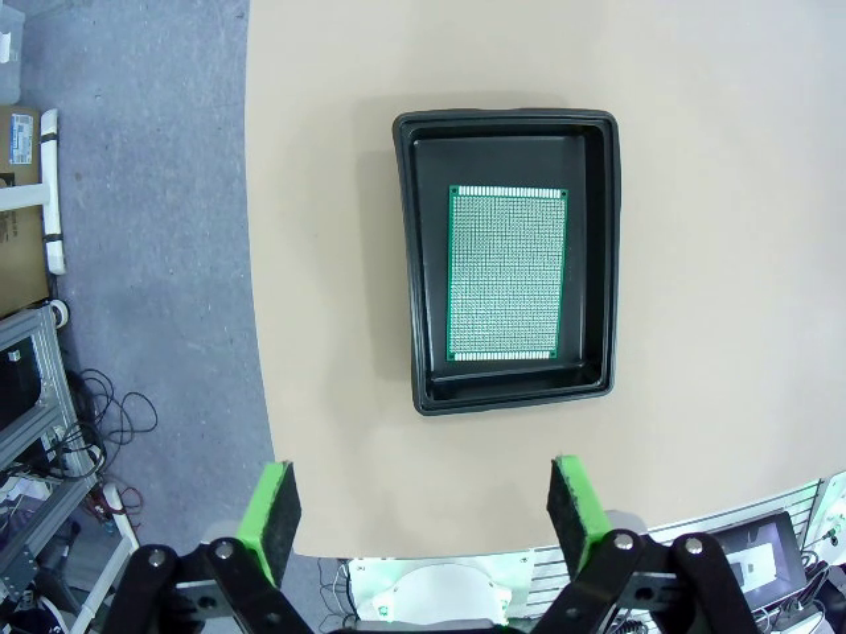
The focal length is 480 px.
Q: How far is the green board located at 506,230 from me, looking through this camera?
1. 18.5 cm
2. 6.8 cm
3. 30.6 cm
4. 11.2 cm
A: 3
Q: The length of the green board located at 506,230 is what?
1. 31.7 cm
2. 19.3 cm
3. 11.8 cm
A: 3
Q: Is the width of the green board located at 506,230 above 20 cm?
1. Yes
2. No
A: 2
